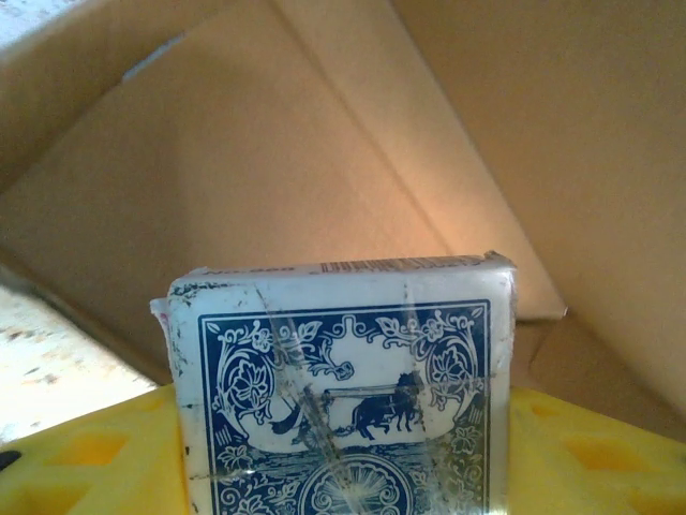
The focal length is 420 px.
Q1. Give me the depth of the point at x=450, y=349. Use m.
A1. 0.08 m

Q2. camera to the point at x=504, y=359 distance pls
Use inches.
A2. 3 in

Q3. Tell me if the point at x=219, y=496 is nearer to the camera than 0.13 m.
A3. yes

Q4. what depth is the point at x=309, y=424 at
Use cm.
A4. 8 cm

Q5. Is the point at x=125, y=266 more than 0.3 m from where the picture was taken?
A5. no

